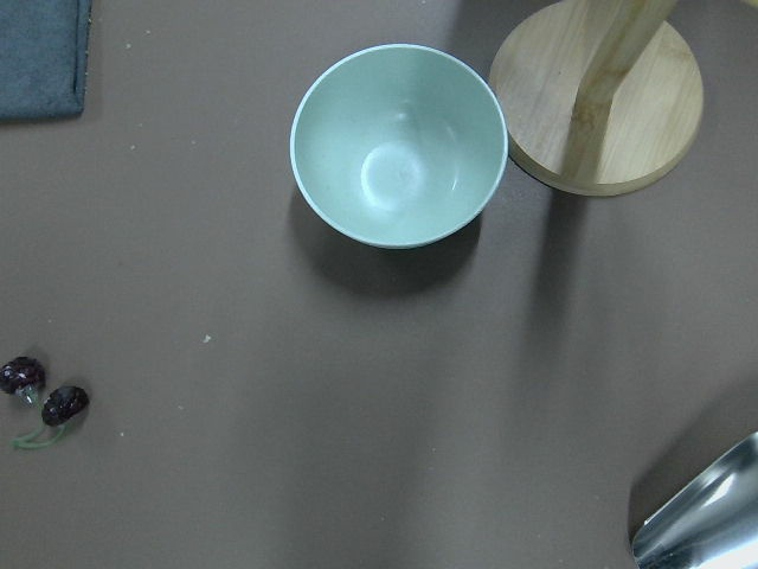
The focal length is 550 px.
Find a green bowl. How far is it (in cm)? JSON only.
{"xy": [398, 141], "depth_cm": 38.5}
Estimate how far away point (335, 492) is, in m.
0.35
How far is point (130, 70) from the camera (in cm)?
42.0
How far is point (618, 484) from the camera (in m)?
0.34
